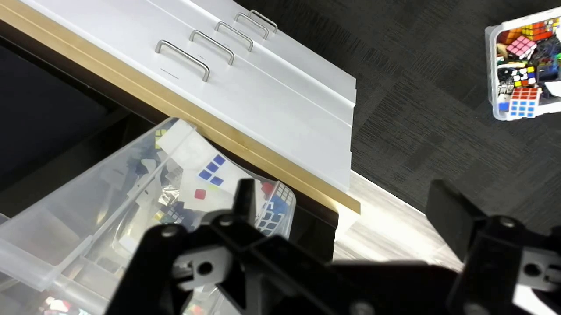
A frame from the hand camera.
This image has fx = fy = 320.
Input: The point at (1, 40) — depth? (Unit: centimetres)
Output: ~48.6cm.
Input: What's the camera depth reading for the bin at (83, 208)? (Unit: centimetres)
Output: ~30.0cm.
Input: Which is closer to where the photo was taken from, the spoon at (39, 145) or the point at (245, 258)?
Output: Spoon not visible.
